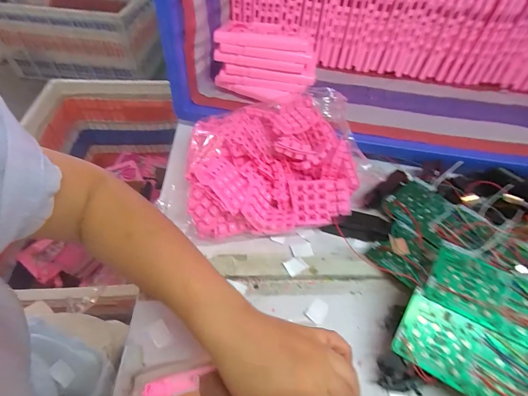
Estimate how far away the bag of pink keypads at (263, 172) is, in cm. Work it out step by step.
Edges: (188, 155), (362, 155)
Real size ≈ 25.3 cm
Size in the image = 362 − 188 = 174 px
Focal length ≈ 290 px
Depth = focal length × real size ÷ size in the image = 290 × 25.3 ÷ 174 = 42.2 cm
